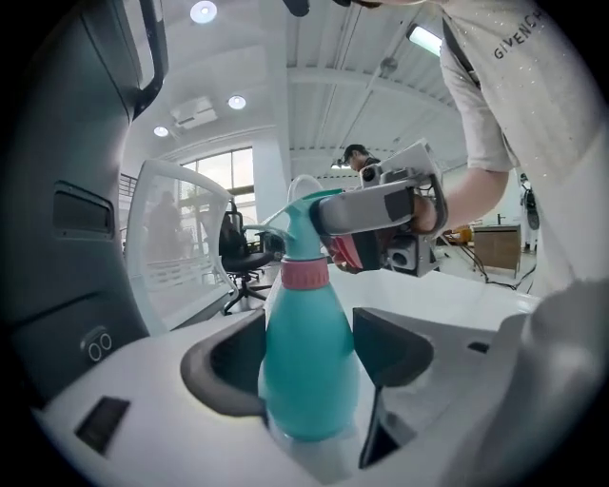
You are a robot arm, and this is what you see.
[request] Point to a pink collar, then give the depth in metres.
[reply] (305, 273), 0.099 m
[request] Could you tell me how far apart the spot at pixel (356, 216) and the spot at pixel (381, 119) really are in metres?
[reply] ~3.409 m
